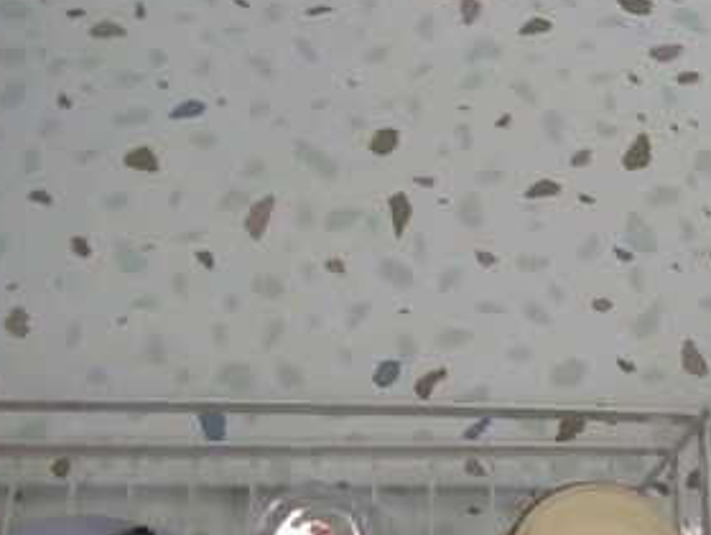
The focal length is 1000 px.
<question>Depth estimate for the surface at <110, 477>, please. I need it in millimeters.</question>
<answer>I'd estimate 491 millimeters.</answer>
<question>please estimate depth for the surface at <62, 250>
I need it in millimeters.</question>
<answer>That's 547 millimeters.</answer>
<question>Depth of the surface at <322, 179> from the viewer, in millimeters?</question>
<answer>That's 552 millimeters.</answer>
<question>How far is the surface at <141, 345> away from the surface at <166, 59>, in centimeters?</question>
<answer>~17.2 centimeters</answer>
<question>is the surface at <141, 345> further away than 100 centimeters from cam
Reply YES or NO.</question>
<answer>NO</answer>
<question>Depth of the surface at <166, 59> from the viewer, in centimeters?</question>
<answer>It's 59.4 centimeters away.</answer>
